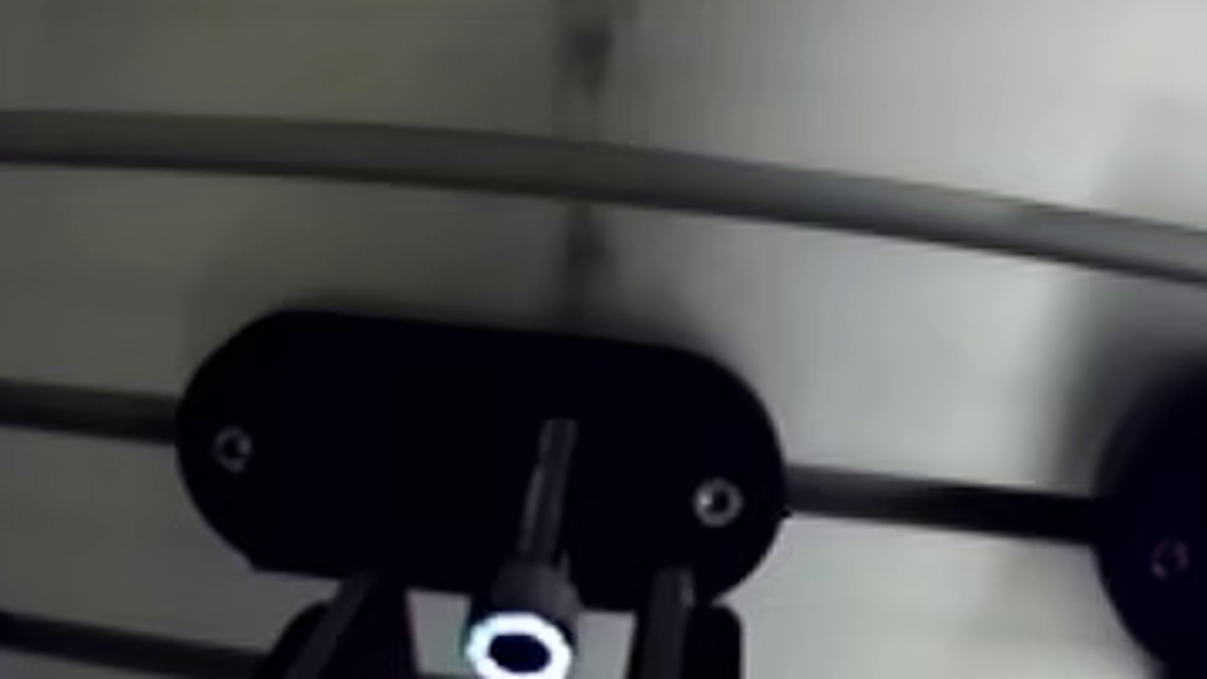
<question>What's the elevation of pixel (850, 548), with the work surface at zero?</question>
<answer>About 0 millimeters</answer>
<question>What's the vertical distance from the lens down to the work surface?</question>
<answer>About 203 millimeters</answer>
